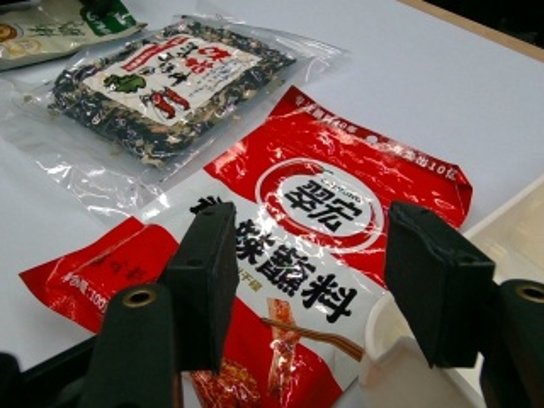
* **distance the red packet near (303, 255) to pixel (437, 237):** 13.6 cm
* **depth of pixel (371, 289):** 19.8 cm
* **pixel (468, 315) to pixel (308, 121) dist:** 22.5 cm
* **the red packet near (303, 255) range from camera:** 21.2 cm
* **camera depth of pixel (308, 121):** 28.0 cm
